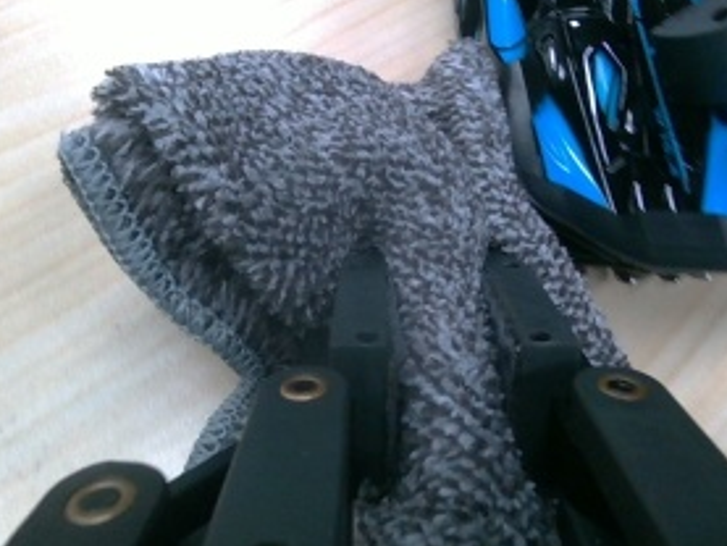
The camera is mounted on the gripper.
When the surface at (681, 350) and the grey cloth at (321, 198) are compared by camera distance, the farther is the surface at (681, 350).
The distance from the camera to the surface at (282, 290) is 8.6cm.
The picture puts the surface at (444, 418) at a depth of 6.9cm.
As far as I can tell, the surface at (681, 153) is 11.9cm from the camera.
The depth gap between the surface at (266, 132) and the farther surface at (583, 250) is 3.0cm.
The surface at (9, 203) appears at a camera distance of 13.6cm.
